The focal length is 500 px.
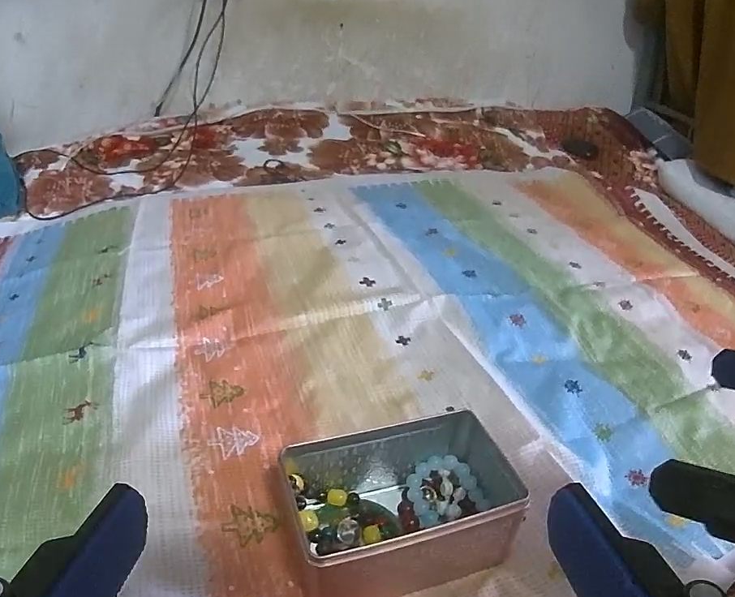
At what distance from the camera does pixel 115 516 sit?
0.287ft

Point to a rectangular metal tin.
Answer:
(419,568)

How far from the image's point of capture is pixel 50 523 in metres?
0.287

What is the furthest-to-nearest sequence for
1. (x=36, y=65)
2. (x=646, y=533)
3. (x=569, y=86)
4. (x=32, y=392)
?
(x=569, y=86), (x=36, y=65), (x=32, y=392), (x=646, y=533)

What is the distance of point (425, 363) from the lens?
19.17 inches

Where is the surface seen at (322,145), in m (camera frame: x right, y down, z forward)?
(-0.092, -0.325, 1.021)

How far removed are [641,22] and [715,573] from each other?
1485 millimetres

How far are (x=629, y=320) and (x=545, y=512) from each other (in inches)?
13.74

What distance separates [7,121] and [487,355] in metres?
1.165

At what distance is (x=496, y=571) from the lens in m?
0.294

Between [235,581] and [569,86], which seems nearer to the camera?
[235,581]

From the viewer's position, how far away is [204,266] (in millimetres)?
623

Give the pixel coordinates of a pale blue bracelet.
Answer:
(448,487)

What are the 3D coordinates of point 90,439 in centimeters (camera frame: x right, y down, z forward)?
(-23.9, 11.6, 36.9)

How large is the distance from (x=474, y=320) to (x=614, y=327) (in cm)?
19.0

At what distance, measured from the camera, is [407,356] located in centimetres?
49.8

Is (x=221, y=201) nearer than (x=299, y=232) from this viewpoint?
No

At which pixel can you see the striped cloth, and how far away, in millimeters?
(257, 304), 554 millimeters

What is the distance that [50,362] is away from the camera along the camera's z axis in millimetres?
440

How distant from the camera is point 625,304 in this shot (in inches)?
24.24
